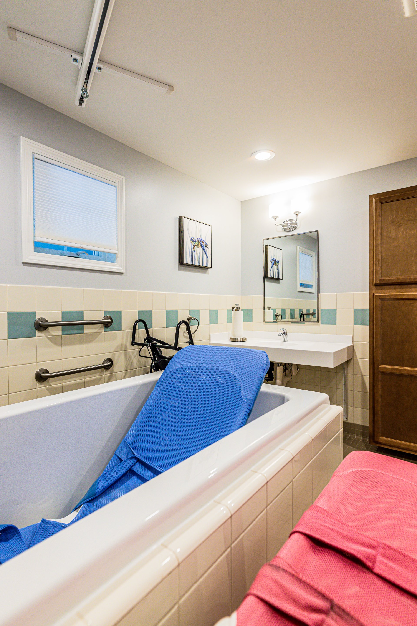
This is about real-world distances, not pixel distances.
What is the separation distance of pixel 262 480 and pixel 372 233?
2.28m

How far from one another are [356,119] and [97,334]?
7.18 feet

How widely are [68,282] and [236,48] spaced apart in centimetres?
155

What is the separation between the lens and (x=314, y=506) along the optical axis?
83cm

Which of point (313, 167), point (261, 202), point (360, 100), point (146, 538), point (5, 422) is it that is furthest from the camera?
point (261, 202)

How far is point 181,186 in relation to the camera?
282 centimetres

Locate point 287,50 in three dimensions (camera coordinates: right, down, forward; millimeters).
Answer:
(373, -1245, 1518)

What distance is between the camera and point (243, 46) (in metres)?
1.50

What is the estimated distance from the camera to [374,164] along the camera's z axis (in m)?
2.66

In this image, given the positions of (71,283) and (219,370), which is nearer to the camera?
(219,370)

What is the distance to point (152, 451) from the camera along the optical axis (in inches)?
52.9

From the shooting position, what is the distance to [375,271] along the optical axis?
8.26ft

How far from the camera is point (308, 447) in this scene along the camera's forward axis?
44.9 inches

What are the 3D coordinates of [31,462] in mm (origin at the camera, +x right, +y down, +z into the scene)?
(-718, 608, 1295)

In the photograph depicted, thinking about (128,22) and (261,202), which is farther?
(261,202)

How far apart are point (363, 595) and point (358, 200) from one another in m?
2.88

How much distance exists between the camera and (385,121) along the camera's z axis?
6.78 feet

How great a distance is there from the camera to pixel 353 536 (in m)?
0.70

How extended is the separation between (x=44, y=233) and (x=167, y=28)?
121cm

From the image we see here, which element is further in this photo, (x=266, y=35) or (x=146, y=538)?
(x=266, y=35)

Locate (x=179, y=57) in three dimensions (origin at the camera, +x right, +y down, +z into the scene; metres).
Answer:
(-0.14, -1.25, 1.56)

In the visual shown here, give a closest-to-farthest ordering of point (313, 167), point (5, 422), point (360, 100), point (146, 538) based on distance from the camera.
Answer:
point (146, 538) < point (5, 422) < point (360, 100) < point (313, 167)

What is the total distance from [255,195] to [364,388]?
7.13ft
